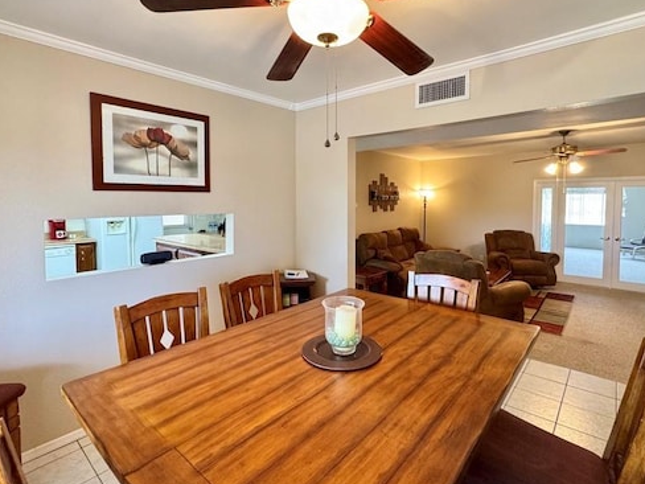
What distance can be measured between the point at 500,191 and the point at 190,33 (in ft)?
21.2

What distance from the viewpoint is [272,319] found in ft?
5.93

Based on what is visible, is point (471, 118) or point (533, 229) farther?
point (533, 229)

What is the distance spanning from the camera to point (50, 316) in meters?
2.10

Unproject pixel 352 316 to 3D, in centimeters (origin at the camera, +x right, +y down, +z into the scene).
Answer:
(12, 28, 135)

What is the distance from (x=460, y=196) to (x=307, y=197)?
4.93 m

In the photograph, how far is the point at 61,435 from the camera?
7.34 ft

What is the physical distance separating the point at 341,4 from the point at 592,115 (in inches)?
105

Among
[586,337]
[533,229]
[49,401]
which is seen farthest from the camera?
[533,229]

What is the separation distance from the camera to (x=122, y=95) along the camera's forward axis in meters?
2.26

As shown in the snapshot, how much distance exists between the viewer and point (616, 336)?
395cm

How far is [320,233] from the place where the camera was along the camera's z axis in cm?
333

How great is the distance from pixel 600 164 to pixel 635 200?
77cm

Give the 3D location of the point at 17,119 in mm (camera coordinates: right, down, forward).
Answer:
(-1718, -698, 1880)

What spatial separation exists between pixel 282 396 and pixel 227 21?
185 cm

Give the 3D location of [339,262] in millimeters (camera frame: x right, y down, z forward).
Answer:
(156, 174, 3228)

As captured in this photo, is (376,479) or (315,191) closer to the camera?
(376,479)

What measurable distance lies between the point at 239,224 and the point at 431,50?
2.01 metres

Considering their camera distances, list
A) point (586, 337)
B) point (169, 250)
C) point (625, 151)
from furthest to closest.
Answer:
point (625, 151) > point (586, 337) > point (169, 250)

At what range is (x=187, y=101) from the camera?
8.46 ft

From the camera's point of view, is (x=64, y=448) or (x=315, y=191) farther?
(x=315, y=191)

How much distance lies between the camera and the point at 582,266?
6.17m

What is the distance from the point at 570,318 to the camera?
4.57 metres
